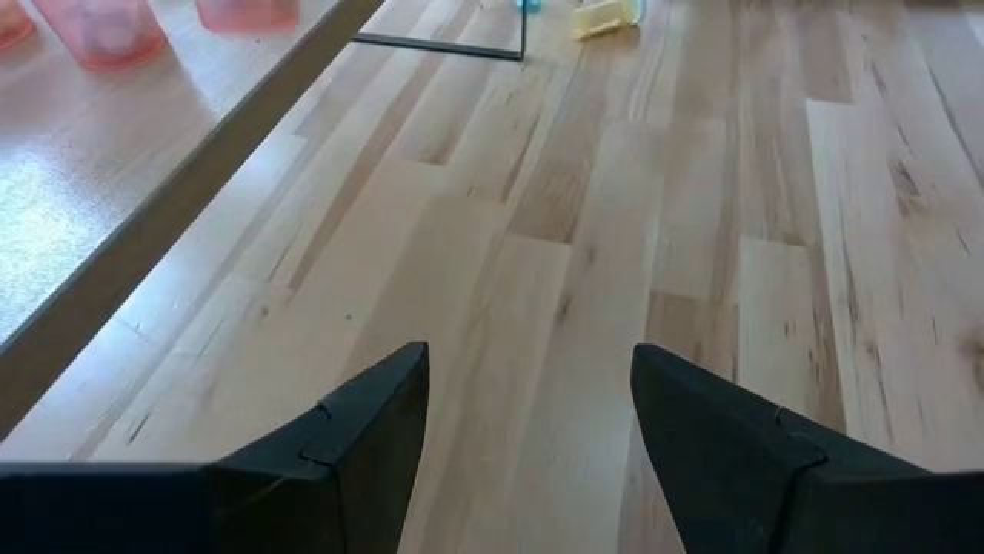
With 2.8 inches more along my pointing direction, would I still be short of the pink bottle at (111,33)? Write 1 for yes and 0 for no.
0
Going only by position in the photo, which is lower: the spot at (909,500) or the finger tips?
the spot at (909,500)
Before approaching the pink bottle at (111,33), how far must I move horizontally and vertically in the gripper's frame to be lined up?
left 4.1 inches / up 2.8 inches
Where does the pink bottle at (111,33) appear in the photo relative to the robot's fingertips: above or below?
above
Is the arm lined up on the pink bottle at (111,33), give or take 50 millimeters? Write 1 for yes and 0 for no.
0
